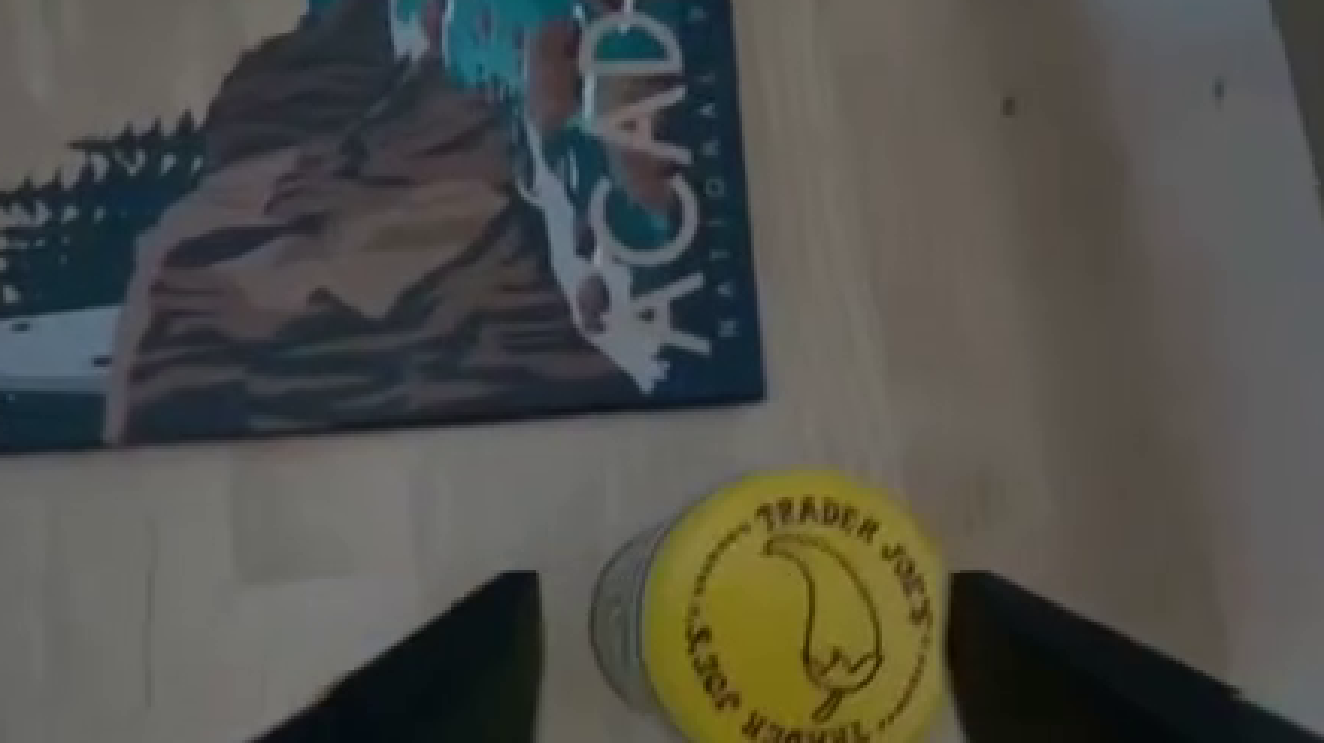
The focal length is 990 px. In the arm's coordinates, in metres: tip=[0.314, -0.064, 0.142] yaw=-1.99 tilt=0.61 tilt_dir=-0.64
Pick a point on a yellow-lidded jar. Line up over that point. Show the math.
Yellow-lidded jar: at (804, 626)
Where the gripper would land: (691, 625)
Offset right in the image ≈ 0.016 m
Offset up in the image ≈ 0.001 m
Image right, in the arm's axes = (cos(yaw), sin(yaw)) = (cos(-1.99), sin(-1.99)) = (-0.407, -0.913)
Image up, in the arm's axes = (-sin(yaw), cos(yaw)) = (0.913, -0.407)
Move = offset right · image right + offset up · image up = 0.016 · (-0.407, -0.913) + 0.001 · (0.913, -0.407) = (-0.006, -0.015) m
Goal = tip + move = (0.314, -0.064) + (-0.006, -0.015) = (0.308, -0.079) m
Length of the move = √((-0.006)² + (-0.015)²) = 0.016 m
Lined up to begin with (within 0.02 m)? 0.016 < 0.02, so yes
